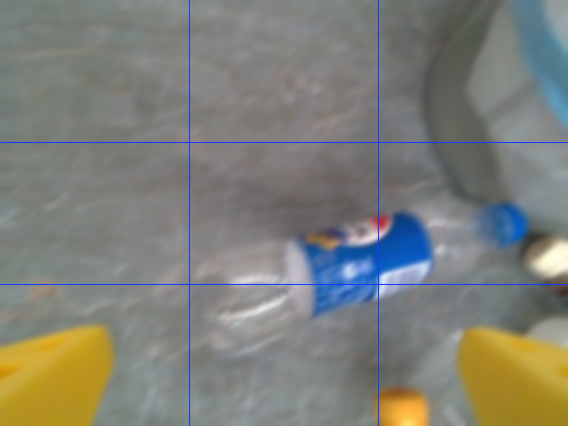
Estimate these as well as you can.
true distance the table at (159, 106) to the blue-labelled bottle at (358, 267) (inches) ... 7.4
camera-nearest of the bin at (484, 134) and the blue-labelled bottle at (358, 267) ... blue-labelled bottle
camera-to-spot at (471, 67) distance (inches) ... 10.0
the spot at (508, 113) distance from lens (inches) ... 8.9
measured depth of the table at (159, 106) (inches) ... 10.4
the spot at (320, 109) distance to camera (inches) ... 11.4
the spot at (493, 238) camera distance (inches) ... 9.3
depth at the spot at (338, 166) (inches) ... 11.0
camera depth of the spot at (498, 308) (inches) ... 10.9
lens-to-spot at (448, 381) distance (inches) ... 10.0
